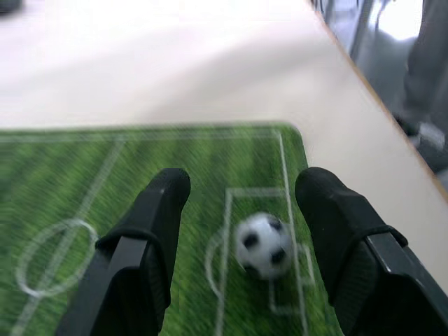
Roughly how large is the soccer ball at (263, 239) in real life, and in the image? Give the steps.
Actual size ≈ 2.6 cm
Edge pixels: (262, 212), (265, 279)
Size in pixels = √((265 - 262)² + (279 - 212)²) = 67 px
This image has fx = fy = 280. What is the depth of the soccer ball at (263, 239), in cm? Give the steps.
Distance from the camera = focal length · actual size / size in pixels = 280 · 2.6 / 67 = 10.9 cm
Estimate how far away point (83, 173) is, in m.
0.170
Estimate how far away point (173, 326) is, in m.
0.100
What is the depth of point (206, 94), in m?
0.228
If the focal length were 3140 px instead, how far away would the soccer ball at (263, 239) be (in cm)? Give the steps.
Distance from the camera = focal length · actual size / size in pixels = 3140 · 2.6 / 67 = 121.9 cm
